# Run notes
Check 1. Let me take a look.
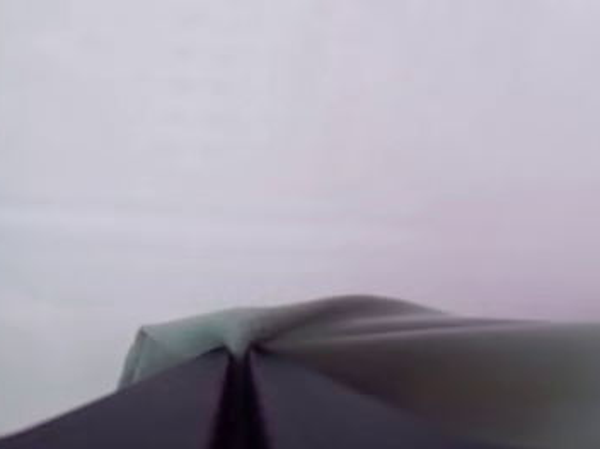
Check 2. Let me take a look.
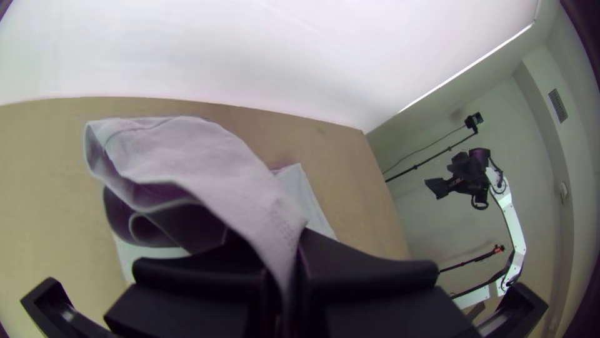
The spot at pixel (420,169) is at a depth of 167.9 cm.
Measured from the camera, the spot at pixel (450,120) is 135.5 cm away.
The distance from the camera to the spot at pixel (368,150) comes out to 79.3 cm.
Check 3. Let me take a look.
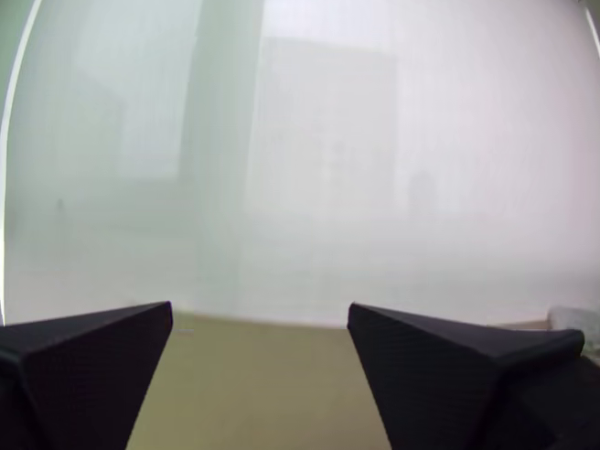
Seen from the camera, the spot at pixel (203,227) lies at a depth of 55.7 cm.
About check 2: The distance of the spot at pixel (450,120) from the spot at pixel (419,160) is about 44.6 cm.
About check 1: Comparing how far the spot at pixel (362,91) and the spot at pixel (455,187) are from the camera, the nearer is the spot at pixel (362,91).
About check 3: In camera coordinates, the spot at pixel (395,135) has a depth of 58.9 cm.
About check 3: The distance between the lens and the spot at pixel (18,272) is 51.0 cm.
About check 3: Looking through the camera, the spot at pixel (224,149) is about 55.3 cm away.
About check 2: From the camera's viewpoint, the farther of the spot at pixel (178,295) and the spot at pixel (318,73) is the spot at pixel (318,73).
